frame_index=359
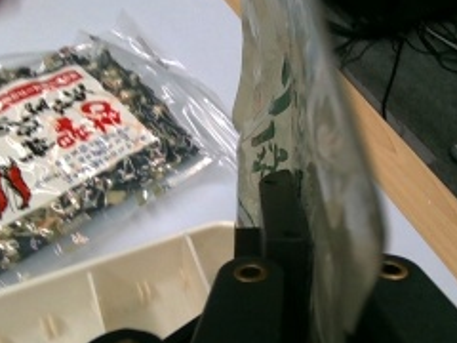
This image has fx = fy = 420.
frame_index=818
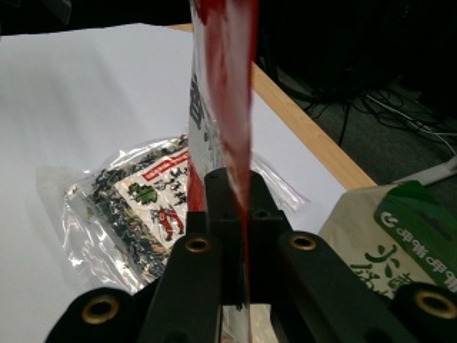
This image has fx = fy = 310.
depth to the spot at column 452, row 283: 7.9 inches
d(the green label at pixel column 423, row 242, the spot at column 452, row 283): 1.1 inches
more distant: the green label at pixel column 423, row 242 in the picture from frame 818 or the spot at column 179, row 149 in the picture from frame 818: the spot at column 179, row 149 in the picture from frame 818
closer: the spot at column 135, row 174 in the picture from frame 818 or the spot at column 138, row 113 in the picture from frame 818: the spot at column 135, row 174 in the picture from frame 818
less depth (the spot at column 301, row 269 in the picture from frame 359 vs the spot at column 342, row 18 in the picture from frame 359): the spot at column 301, row 269 in the picture from frame 359
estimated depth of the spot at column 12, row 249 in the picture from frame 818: 11.5 inches
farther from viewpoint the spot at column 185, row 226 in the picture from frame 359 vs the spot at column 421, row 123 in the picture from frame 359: the spot at column 421, row 123 in the picture from frame 359
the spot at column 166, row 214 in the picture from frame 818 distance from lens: 13.2 inches
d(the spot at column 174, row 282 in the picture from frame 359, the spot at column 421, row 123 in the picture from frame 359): 54.0 inches
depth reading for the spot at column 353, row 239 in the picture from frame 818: 10.3 inches
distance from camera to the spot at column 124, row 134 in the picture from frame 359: 11.7 inches
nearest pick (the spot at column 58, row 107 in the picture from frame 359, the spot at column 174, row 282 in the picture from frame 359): the spot at column 174, row 282 in the picture from frame 359
